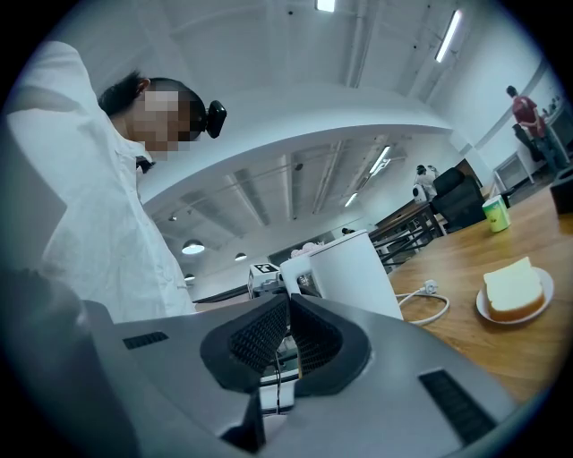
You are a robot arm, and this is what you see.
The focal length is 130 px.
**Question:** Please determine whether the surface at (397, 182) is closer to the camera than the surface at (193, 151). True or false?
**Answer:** false

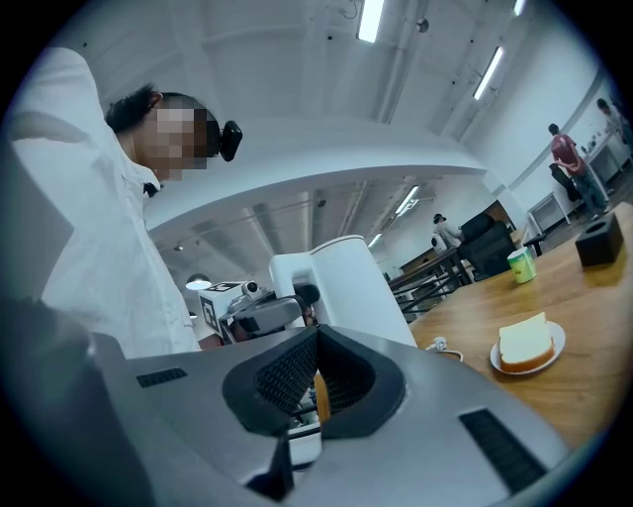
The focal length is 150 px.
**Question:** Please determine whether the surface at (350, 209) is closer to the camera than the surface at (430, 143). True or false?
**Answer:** false

